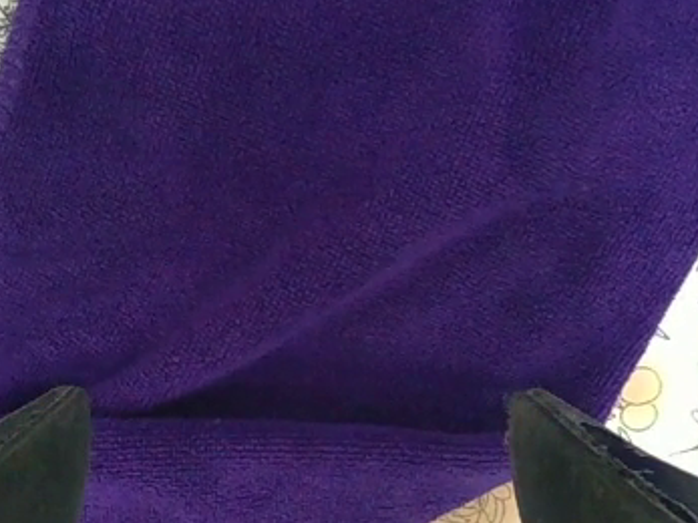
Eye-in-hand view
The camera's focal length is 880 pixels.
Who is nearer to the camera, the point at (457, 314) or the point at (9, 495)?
The point at (9, 495)
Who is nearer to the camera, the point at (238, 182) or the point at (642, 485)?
The point at (642, 485)
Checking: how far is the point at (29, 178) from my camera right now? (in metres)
0.182 m
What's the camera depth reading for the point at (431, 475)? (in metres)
0.198 m
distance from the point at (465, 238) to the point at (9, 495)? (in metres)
0.115 m
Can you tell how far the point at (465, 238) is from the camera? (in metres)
0.193 m
